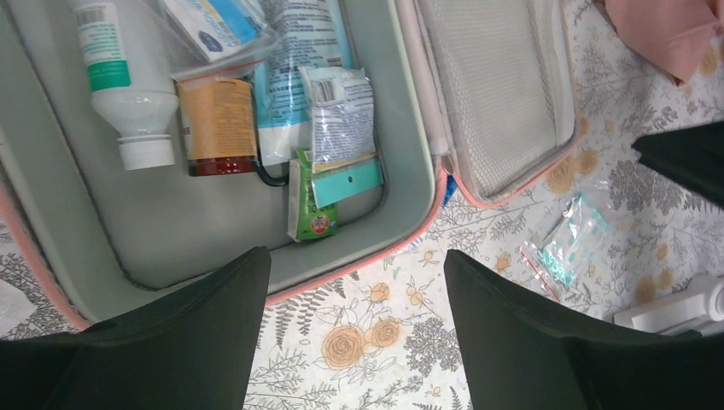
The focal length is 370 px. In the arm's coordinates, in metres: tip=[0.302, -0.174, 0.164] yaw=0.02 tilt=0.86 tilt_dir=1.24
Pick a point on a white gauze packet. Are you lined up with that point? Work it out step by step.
White gauze packet: at (338, 87)
Where the gripper would land if lowered straight down: (296, 221)
Error right in the image ≈ 0.028 m
Error up in the image ≈ 0.095 m
Image right, in the arm's axes = (cos(yaw), sin(yaw)) = (cos(0.02), sin(0.02)) = (1.000, 0.020)
Image up, in the arm's axes = (-sin(yaw), cos(yaw)) = (-0.020, 1.000)
Move = error right × image right + error up × image up = 0.028 × (1.000, 0.020) + 0.095 × (-0.020, 1.000) = (0.026, 0.096) m
Goal = tip + move = (0.302, -0.174) + (0.026, 0.096) = (0.328, -0.078) m
Distance to move = √(0.026² + 0.096²) = 0.099 m
Lined up (within 0.02 m)? 0.099 ≥ 0.02, so no
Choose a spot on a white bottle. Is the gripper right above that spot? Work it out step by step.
White bottle: at (134, 100)
Where the gripper would land if lowered straight down: (296, 221)
Error right in the image ≈ -0.097 m
Error up in the image ≈ 0.076 m
Image right, in the arm's axes = (cos(yaw), sin(yaw)) = (cos(0.02), sin(0.02)) = (1.000, 0.020)
Image up, in the arm's axes = (-sin(yaw), cos(yaw)) = (-0.020, 1.000)
Move = error right × image right + error up × image up = -0.097 × (1.000, 0.020) + 0.076 × (-0.020, 1.000) = (-0.099, 0.074) m
Goal = tip + move = (0.302, -0.174) + (-0.099, 0.074) = (0.203, -0.100) m
Distance to move = √((-0.099)² + 0.074²) = 0.124 m
Lined up (within 0.02 m)? 0.124 ≥ 0.02, so no
